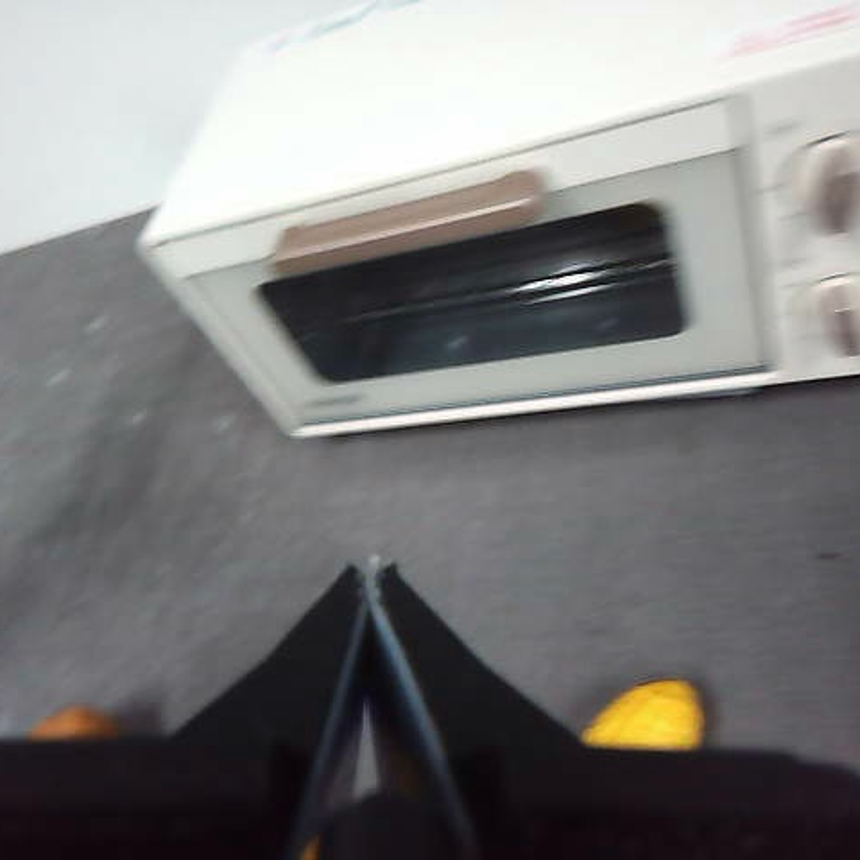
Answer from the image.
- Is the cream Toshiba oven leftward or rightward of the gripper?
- right
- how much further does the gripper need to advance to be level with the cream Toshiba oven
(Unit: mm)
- approx. 255 mm
